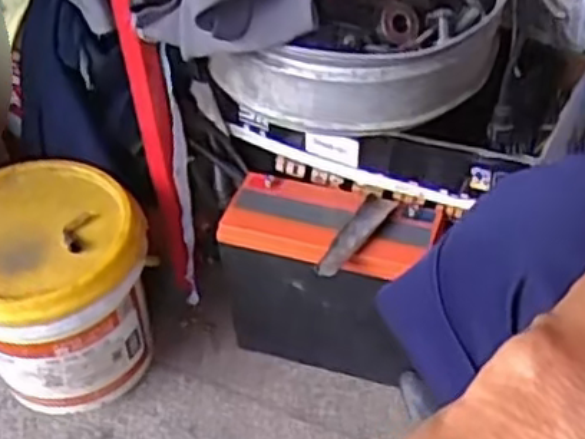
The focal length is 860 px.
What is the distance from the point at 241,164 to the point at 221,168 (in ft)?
0.066

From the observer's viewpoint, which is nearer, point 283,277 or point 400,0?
point 400,0

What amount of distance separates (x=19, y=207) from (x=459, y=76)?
40.1 cm

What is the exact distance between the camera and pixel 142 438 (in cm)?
79.3

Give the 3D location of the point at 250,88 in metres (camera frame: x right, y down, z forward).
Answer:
(-0.034, -0.106, 0.710)

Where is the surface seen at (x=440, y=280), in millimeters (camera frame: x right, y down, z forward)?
(60, 25, 346)

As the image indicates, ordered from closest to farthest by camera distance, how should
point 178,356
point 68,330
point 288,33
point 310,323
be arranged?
point 288,33, point 68,330, point 310,323, point 178,356

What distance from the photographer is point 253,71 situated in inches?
27.35

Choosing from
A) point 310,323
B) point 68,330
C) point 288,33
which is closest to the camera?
point 288,33

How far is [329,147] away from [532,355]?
1.834 feet

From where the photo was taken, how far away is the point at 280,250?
0.732 meters

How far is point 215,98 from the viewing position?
2.610 feet

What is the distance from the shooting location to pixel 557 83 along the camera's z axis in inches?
32.74

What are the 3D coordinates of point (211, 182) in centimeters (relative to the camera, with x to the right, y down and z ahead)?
(-7.7, -3.5, 83.8)

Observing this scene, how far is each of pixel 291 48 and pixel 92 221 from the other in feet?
0.786

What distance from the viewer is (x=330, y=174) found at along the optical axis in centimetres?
78.1

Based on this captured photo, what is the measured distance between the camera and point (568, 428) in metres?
0.203

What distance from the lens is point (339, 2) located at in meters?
0.686

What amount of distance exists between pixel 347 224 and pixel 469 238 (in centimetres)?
40.2

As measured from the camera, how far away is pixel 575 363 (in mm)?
215

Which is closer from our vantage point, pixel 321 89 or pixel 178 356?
pixel 321 89

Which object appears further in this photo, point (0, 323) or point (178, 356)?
point (178, 356)

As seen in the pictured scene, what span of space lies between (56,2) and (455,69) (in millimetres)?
328
